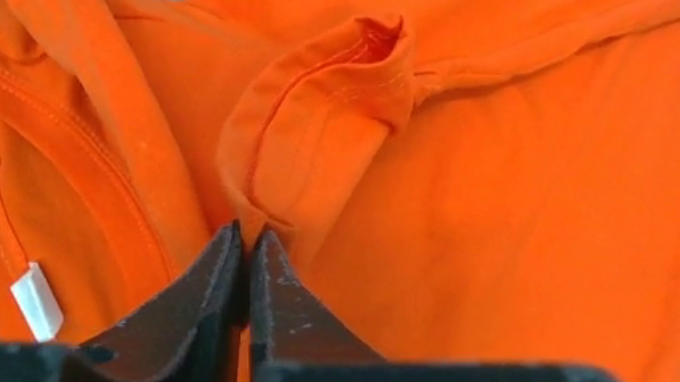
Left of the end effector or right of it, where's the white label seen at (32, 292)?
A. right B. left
B.

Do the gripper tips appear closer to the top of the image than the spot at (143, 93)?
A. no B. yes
A.

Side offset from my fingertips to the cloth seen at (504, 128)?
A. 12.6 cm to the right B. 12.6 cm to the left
A.

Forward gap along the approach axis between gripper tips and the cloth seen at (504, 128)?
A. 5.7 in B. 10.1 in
A.

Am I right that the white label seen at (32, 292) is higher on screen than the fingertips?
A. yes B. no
B.

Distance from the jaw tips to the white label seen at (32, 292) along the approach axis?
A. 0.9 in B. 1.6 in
B.

